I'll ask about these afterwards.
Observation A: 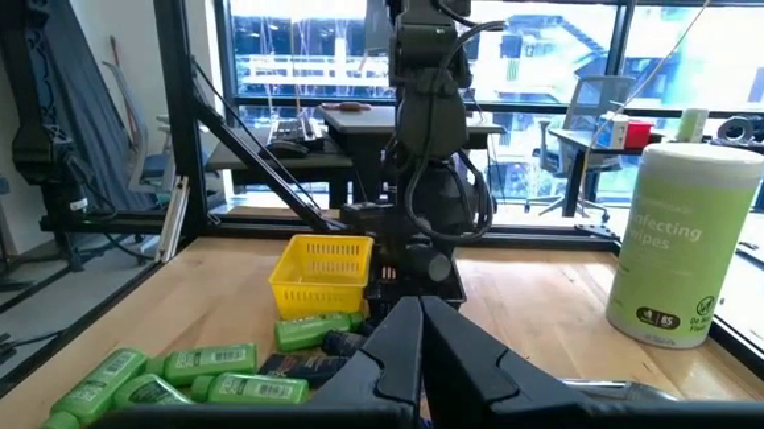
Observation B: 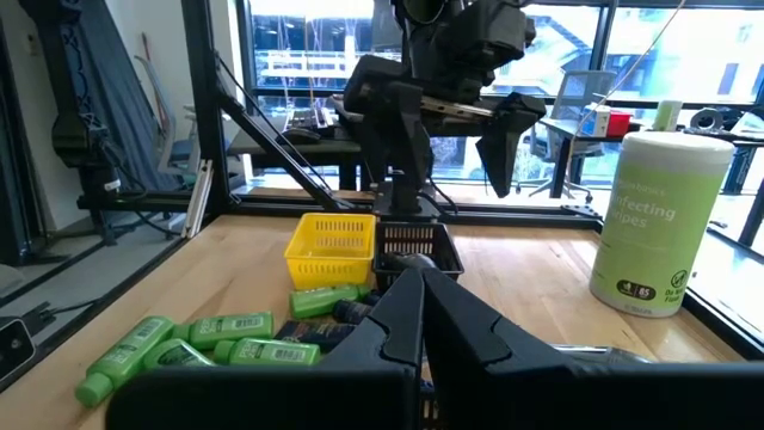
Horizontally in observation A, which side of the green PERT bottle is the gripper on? right
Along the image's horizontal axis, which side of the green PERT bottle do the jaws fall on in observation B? right
